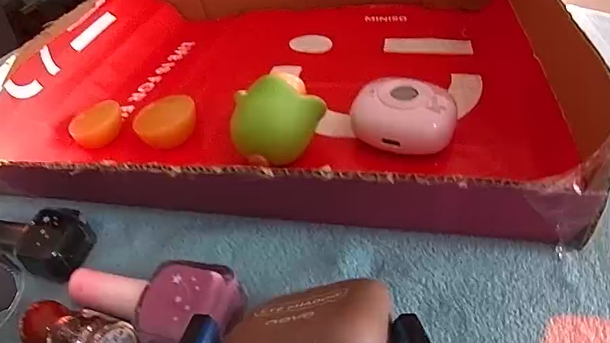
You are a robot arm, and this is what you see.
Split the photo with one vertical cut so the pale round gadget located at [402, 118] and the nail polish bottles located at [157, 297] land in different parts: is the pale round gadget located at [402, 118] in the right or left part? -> right
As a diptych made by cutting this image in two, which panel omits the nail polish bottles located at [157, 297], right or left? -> right
